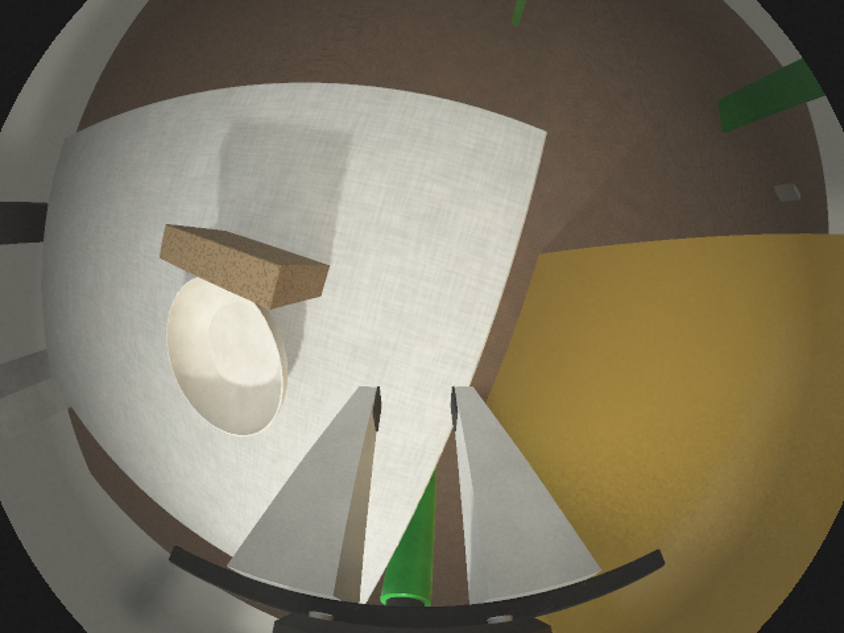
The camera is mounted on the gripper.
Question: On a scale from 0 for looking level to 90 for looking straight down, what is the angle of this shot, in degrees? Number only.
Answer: 80

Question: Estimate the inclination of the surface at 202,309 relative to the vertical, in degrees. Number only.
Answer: 46

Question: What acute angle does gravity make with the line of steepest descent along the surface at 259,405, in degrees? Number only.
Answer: 46

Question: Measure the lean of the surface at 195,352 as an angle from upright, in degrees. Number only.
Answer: 44

